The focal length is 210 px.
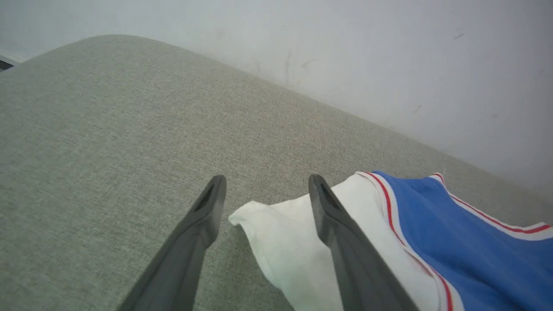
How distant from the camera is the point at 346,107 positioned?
0.444 metres

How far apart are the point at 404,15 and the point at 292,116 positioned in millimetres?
245

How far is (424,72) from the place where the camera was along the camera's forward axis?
0.355 metres

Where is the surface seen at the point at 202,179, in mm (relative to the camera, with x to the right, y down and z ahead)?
(-54, 23, 162)

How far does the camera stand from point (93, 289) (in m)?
0.105

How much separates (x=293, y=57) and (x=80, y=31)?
0.543m

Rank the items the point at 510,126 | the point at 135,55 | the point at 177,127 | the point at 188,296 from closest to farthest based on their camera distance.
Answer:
the point at 188,296
the point at 177,127
the point at 135,55
the point at 510,126

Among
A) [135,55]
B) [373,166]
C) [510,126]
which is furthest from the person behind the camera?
[510,126]

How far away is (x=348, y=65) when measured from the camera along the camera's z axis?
1.269ft

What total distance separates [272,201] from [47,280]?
0.134m

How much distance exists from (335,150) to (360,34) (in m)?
0.238

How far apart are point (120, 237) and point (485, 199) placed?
0.365 m

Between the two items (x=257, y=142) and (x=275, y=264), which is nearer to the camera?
(x=275, y=264)

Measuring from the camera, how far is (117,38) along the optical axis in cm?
29.8

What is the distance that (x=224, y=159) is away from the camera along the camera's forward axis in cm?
18.0

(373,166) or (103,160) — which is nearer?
(103,160)

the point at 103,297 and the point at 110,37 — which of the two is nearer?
the point at 103,297

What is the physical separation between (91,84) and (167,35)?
0.304 m

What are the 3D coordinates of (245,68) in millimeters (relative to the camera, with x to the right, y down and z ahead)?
(-61, -173, 452)

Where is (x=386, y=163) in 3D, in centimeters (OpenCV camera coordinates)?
(12.4, 1.5, 23.6)

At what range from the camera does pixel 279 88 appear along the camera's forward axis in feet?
1.036

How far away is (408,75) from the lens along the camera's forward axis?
0.367 m

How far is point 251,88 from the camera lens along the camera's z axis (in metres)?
0.285
